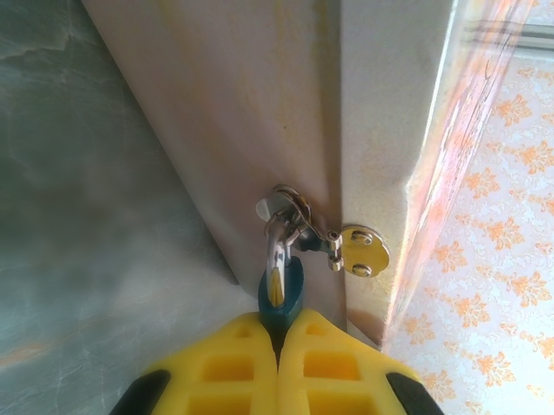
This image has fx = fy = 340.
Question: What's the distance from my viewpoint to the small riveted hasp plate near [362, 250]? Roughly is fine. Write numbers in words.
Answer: Three inches.

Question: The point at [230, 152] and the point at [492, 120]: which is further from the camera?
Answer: The point at [492, 120].

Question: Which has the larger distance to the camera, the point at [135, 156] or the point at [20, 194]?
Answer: The point at [135, 156].

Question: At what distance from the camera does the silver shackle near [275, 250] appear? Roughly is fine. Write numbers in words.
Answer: Three inches.

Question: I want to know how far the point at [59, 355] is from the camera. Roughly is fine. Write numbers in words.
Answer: Five inches.

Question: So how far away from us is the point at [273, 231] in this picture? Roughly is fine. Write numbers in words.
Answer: Three inches.

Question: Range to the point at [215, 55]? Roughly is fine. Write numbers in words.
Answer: Three inches.

